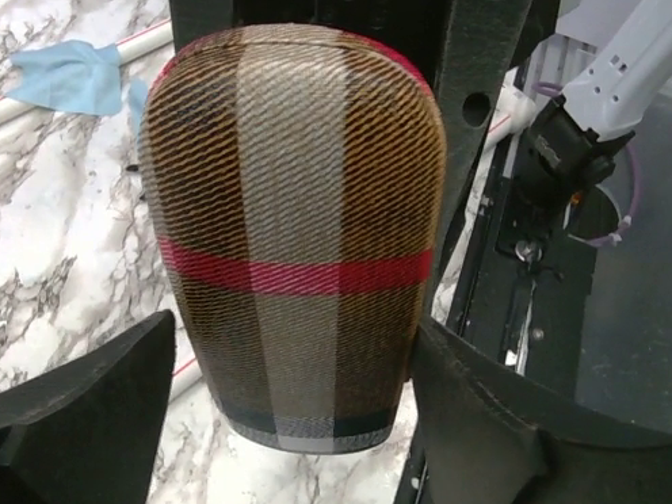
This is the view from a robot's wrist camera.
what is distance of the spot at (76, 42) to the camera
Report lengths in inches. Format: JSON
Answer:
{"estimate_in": 24.5}
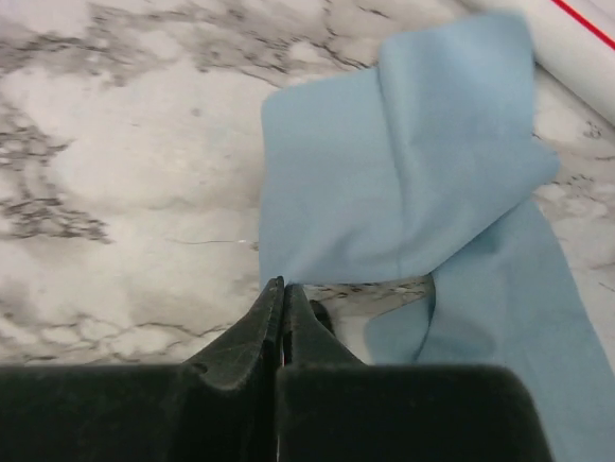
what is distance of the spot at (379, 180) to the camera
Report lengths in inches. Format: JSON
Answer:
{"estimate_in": 7.4}
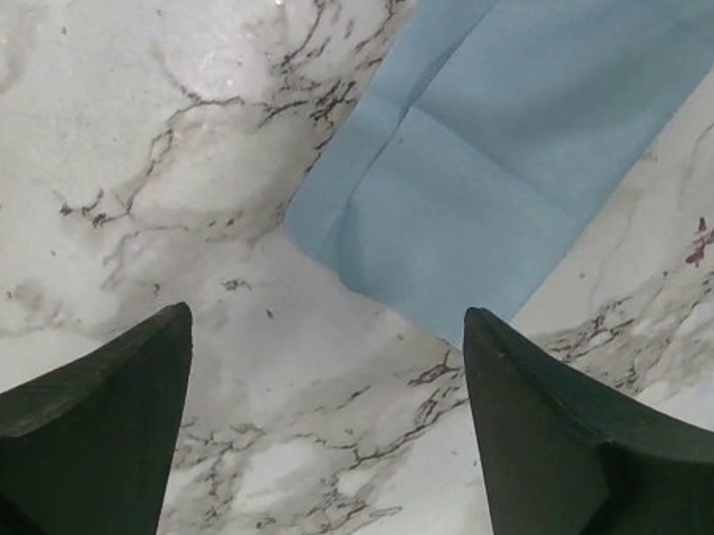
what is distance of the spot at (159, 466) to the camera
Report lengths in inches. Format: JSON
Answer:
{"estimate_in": 4.9}
